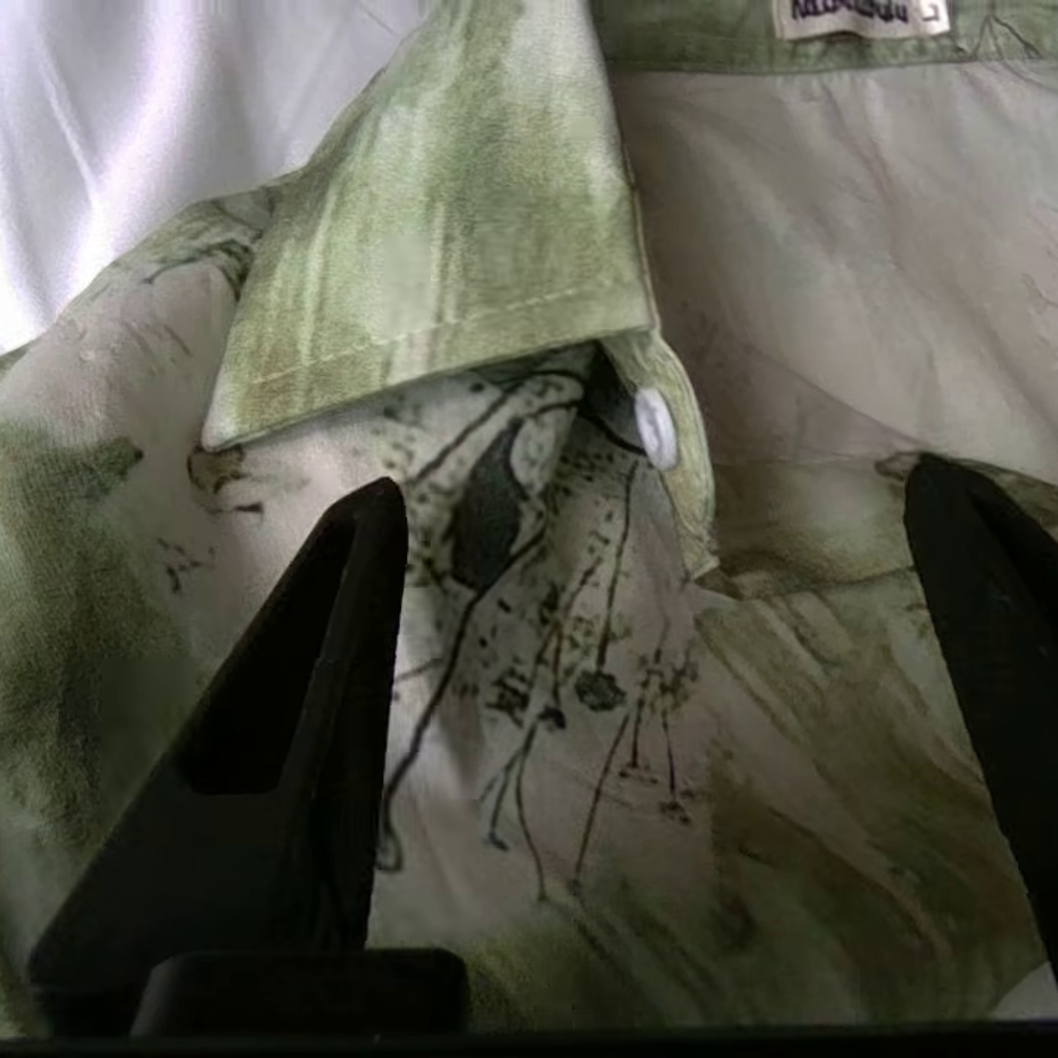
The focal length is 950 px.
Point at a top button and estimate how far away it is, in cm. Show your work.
Pixel: (654, 428)
Endpoints: (646, 386), (665, 470)
Span in pixels = √((665 − 646)² + (470 − 386)²) = 86 px
Real span ≈ 1.3 cm
Distance = focal length × real span ÷ span in pixels = 950 × 1.3 ÷ 86 = 14.4 cm
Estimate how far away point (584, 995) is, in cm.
12.7
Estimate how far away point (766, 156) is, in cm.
20.8
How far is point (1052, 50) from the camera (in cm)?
27.2
